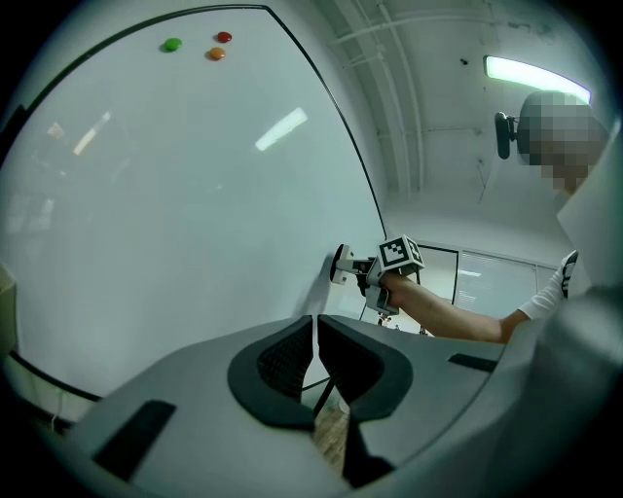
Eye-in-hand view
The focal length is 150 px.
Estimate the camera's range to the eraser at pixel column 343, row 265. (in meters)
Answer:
0.37 m
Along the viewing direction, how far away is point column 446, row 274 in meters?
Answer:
1.53 m
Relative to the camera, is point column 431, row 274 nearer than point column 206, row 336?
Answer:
nope
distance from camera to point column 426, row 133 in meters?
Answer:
1.37 m
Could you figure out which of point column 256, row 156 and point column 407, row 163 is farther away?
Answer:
point column 407, row 163
